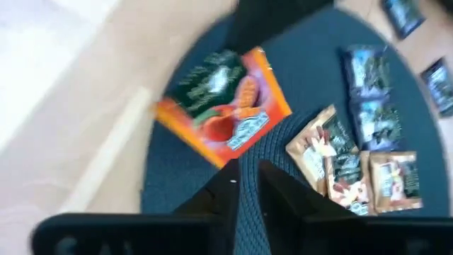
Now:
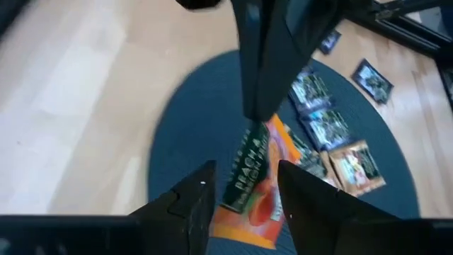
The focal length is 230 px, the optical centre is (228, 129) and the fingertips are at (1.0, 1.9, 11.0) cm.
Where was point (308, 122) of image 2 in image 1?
[358, 112]
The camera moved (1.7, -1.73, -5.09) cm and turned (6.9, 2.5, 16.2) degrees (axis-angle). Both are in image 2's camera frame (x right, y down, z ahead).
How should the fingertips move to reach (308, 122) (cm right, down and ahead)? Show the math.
Same point in image 1: (358, 112)
Lens distortion: small
Corrected for the turn = (358, 112) rotated by (-6.9, -2.5, -16.2) degrees = (338, 106)
Disparity in x = 338 - 308 = 30 px
Pixels from centre = 338 - 228 = 110 px
Depth = (focal length × move right - pixels from centre × move ahead) / disparity = (230 × 1.7 - 110 × (-5.09)) / 30 = (391 - (-559.9)) / 30 = 950.9 / 30 = 31.7 cm
Right of the camera = (x - centre x) × depth / focal length = (308 - 228) × 31.7 / 230 = 11.0 cm
Down from the camera = (y - centre y) × depth / focal length = (122 - 129) × 31.7 / 230 = -1.0 cm
From the fingertips = (right, down, depth) - fingertips = (11.0, -1.0, 31.7) - (1.0, 1.9, 11.0) = (10.0, -2.9, 20.7) cm
Would the fingertips close on that exact spot? no
